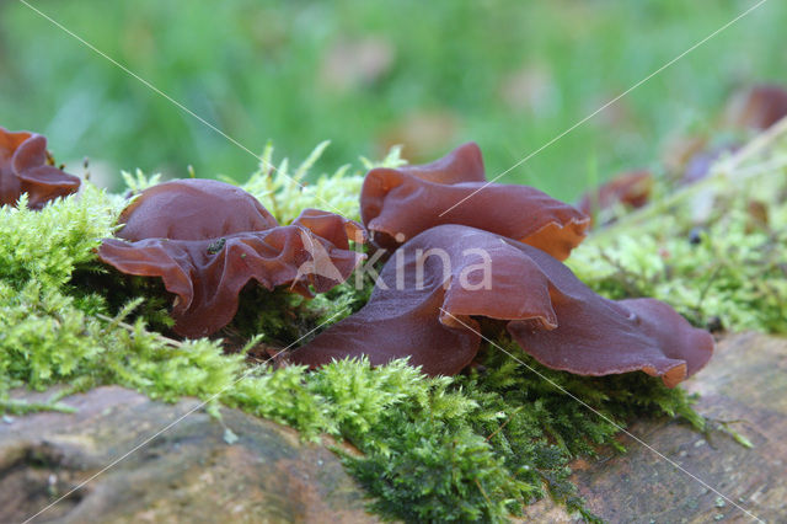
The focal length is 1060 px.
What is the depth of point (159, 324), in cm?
16.5
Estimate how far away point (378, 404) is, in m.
0.16
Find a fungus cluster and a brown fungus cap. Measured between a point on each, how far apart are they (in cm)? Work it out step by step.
Fungus cluster: pixel (418, 282), depth ≈ 17.5 cm
Brown fungus cap: pixel (508, 299), depth ≈ 15.6 cm
Difference in the image plane ≈ 1.3 cm
Depth difference = 17.5 - 15.6 = 1.9 cm
Straight-line distance = sqrt(difference in the image plane^2 + depth difference^2) = sqrt(1.3^2 + 1.9^2) = 2.3 cm
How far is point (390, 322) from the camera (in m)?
0.17
